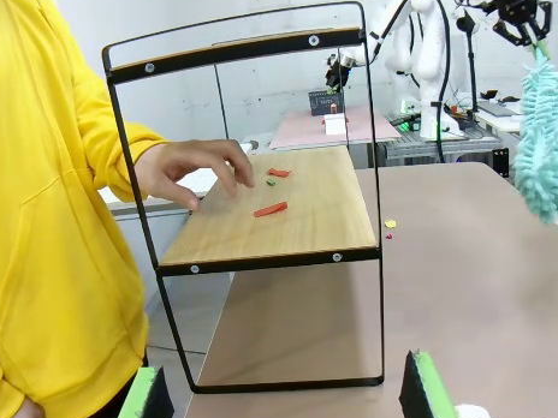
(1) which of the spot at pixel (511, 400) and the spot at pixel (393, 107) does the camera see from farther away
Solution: The spot at pixel (393, 107) lies farther out.
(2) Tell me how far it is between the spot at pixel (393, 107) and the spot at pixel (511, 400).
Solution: The distance is about 3.0 metres.
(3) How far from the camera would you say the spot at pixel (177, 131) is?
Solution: I'd estimate 3.2 metres.
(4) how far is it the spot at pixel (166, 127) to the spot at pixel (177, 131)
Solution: Approximately 0.2 metres.
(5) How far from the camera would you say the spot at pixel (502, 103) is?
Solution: That's 2.4 metres.
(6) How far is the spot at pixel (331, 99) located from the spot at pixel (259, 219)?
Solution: My estimate is 2.0 metres.
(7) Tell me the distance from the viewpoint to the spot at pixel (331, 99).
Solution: Roughly 2.4 metres from the viewpoint.
